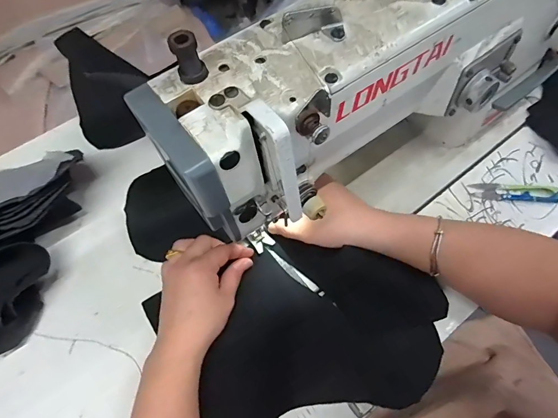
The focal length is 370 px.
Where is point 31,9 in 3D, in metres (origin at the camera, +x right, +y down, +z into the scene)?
(-0.855, -0.694, 1.358)

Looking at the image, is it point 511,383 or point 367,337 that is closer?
point 367,337

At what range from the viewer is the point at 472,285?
35.2cm

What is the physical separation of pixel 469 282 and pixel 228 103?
0.29 m

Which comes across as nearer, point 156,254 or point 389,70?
point 389,70

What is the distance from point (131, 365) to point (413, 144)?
1.351ft

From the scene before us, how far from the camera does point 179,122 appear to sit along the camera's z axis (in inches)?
8.74

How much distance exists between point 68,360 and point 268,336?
0.21 metres

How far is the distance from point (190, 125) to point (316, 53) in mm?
93

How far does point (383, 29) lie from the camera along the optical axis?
244 millimetres

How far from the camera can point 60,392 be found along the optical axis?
1.235 feet

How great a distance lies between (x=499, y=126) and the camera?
18.55 inches

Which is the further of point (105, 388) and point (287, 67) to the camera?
point (105, 388)

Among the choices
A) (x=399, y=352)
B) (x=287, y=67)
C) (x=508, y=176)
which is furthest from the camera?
(x=508, y=176)

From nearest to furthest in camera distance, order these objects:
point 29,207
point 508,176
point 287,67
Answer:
1. point 287,67
2. point 29,207
3. point 508,176

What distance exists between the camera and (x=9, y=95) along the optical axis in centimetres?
125.3

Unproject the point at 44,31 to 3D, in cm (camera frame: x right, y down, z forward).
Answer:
(-74.7, -56.8, 125.2)

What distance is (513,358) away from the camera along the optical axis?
0.47m

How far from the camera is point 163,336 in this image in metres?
0.34

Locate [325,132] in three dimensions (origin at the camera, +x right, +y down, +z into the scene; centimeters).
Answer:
(2.8, -4.6, 22.1)

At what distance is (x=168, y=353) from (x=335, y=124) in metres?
0.24

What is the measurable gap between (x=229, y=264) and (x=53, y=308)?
0.20m

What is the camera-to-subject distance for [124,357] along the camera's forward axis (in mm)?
385
